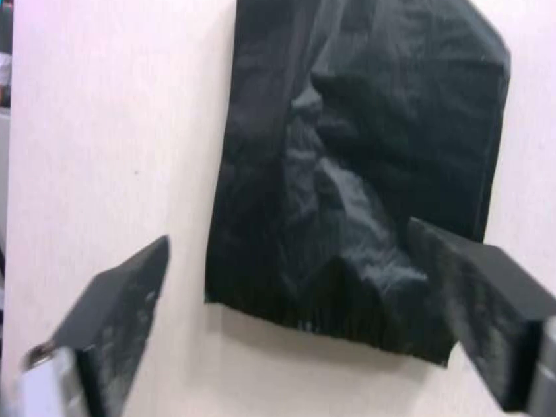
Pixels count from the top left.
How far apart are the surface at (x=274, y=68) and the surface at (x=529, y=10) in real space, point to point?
around 273 millimetres
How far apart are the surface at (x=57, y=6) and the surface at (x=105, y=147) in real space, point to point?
around 186 millimetres
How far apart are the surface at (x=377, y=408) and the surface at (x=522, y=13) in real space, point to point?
around 387 millimetres
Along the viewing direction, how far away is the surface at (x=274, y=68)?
around 374 millimetres
